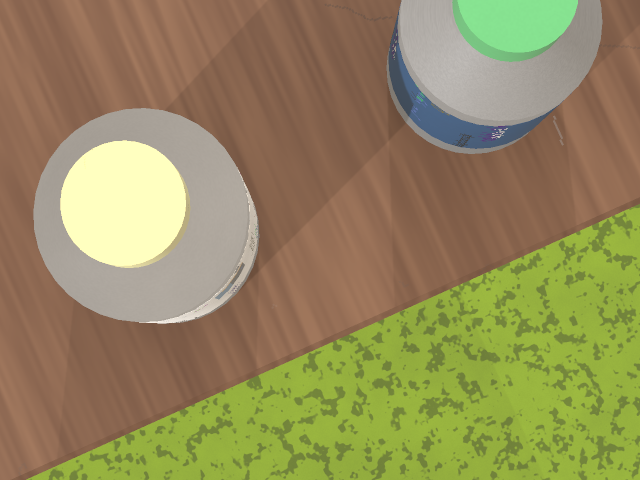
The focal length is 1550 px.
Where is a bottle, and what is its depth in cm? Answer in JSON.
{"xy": [145, 218], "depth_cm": 37.0}
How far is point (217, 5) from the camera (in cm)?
49.5
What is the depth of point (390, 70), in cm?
47.2
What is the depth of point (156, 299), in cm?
39.8
